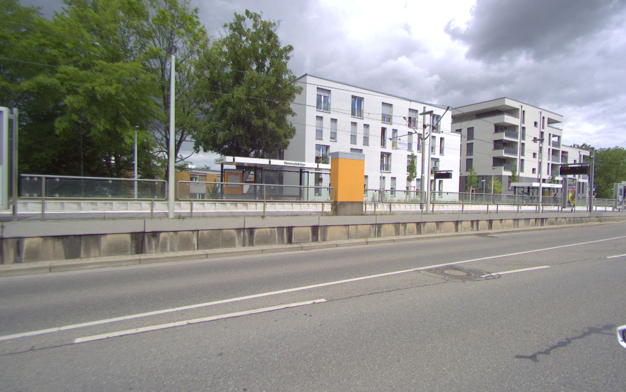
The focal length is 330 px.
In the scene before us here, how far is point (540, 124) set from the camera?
64.7 metres

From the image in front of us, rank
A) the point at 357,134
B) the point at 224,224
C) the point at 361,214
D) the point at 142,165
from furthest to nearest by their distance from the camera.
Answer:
the point at 357,134, the point at 142,165, the point at 361,214, the point at 224,224

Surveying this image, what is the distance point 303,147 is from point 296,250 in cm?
2724

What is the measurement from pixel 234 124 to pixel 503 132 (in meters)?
53.3

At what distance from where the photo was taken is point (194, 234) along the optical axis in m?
8.25

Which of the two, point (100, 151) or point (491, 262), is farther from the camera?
point (100, 151)

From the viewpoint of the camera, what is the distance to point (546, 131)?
66.4m

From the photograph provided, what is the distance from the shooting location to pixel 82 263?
6.58m

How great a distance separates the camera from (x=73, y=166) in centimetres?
2698

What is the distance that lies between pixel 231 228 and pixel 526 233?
12670 mm

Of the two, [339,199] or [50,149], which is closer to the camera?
[339,199]

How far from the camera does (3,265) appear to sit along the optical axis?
628 centimetres

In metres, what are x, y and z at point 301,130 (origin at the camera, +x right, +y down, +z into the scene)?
(-1.21, -6.82, 35.67)

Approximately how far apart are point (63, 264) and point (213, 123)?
16.4 metres

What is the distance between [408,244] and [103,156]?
1010 inches

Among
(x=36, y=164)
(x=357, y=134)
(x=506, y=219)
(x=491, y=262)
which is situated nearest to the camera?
(x=491, y=262)

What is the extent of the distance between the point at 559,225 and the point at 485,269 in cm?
1530

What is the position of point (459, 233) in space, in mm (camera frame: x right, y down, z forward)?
(5986, 1462, 13259)

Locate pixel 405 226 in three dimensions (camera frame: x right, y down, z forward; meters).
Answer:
(3.49, 1.09, 12.28)

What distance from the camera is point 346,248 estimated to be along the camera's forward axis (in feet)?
31.1

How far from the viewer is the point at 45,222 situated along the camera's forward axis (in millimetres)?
6588

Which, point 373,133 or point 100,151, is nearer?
point 100,151

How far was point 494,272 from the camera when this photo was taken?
664 cm
